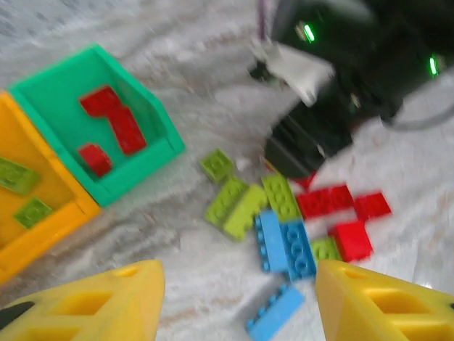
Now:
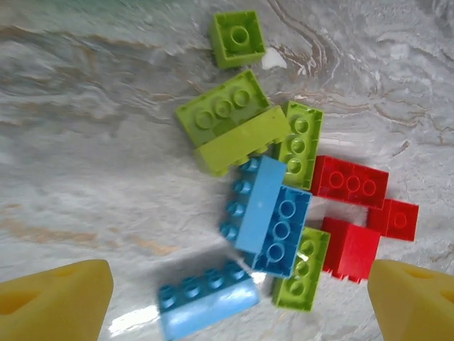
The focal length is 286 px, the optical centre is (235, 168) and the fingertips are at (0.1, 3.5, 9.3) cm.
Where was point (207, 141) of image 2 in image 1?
[226, 222]
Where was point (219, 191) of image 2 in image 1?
[251, 248]
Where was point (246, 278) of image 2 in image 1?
[289, 286]
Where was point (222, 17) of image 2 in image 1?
[203, 159]
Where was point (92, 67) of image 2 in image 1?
[154, 219]
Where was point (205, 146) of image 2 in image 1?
[226, 225]
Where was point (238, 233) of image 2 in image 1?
[268, 262]
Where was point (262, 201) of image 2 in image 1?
[272, 238]
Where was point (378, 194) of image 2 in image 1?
[347, 199]
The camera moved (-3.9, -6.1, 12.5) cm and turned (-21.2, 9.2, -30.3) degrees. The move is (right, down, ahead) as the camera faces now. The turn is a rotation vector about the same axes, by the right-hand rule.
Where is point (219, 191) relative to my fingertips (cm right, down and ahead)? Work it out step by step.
Match in image 1: (251, 248)
Lens distortion: small
With the camera's turn undone = (251, 248) rotated by (21.2, -9.2, 30.3) degrees = (192, 130)
Parallax in y = 130 - 191 = -61 px
Pixels from centre = 130 - 168 = -38 px
Depth = (focal length * move down - pixels from centre * move ahead) / parallax = (286 * (-6.1) - (-38) * 12.5) / (-61) = (-1744.6 - (-475)) / (-61) = -1269.6 / (-61) = 20.8 cm
Right of the camera = (x - centre x) * depth / focal length = (219 - 235) * 20.8 / 286 = -1.2 cm
Down from the camera = (y - centre y) * depth / focal length = (191 - 168) * 20.8 / 286 = 1.7 cm
From the fingertips = (right, down, depth) - fingertips = (-1.2, 1.7, 20.8) - (0.1, 3.5, 9.3) = (-1.3, -1.8, 11.5) cm
Between the fingers? no
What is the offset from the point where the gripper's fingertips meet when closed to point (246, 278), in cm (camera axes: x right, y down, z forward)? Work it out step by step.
Match in image 1: (289, 286)
Lens distortion: small
With the camera's turn undone = (289, 286) rotated by (21.2, -9.2, 30.3) degrees = (207, 177)
Parallax in y = 177 - 278 = -101 px
Pixels from centre = 177 - 168 = 9 px
Depth = (focal length * move down - pixels from centre * move ahead) / parallax = (286 * (-6.1) - 9 * 12.5) / (-101) = (-1744.6 - 112.5) / (-101) = -1857.1 / (-101) = 18.4 cm
Right of the camera = (x - centre x) * depth / focal length = (246 - 235) * 18.4 / 286 = 0.7 cm
Down from the camera = (y - centre y) * depth / focal length = (278 - 168) * 18.4 / 286 = 7.1 cm
From the fingertips = (right, down, depth) - fingertips = (0.7, 7.1, 18.4) - (0.1, 3.5, 9.3) = (0.6, 3.6, 9.1) cm
Between the fingers? no
